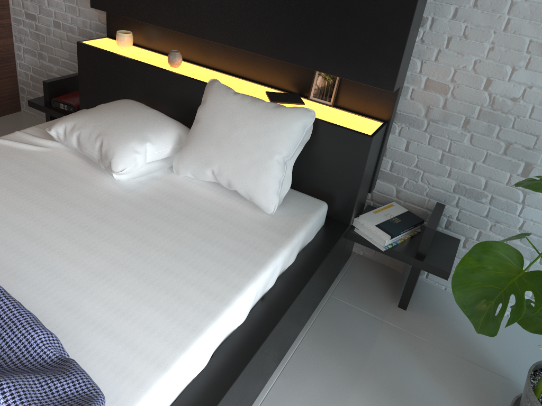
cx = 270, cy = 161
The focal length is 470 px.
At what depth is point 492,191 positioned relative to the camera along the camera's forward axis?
2.02 meters

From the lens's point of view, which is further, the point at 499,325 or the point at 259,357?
the point at 259,357

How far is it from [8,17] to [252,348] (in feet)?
9.28

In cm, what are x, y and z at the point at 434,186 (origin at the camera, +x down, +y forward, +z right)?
(12, 213, 75)

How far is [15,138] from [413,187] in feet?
6.07

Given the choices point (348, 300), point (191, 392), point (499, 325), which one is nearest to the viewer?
point (499, 325)

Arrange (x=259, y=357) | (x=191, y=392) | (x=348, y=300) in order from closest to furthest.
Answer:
(x=191, y=392) → (x=259, y=357) → (x=348, y=300)

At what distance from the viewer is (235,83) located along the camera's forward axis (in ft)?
7.31

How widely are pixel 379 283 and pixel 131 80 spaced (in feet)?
5.27

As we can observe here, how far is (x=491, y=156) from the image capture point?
77.5 inches

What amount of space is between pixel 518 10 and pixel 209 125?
1266 millimetres

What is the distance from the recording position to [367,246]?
2.06m

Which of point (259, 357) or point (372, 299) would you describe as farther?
point (372, 299)

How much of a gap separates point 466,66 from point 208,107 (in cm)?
107

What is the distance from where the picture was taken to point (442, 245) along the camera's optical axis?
208 cm

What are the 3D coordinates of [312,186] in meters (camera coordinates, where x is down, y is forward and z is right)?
(0.11, 2.09, 0.19)

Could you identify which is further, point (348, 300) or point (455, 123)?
point (348, 300)

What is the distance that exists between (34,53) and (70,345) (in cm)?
250

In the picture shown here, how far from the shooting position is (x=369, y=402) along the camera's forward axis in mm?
1681

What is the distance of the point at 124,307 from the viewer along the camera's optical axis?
1.35 m

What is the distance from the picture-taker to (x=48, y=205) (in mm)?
1726

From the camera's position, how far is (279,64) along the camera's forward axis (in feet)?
7.25

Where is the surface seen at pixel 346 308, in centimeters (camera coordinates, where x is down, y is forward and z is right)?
(66, 209, 34)
